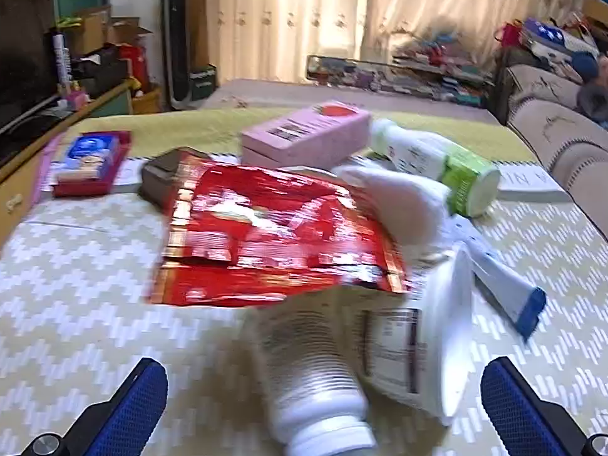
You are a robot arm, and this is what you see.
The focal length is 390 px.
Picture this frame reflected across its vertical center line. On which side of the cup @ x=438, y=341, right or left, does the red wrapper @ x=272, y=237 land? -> right
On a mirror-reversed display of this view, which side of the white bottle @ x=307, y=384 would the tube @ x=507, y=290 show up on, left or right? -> left
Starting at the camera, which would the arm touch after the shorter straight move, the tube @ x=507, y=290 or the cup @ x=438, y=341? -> the cup
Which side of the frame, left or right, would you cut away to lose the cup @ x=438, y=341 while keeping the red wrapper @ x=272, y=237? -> right
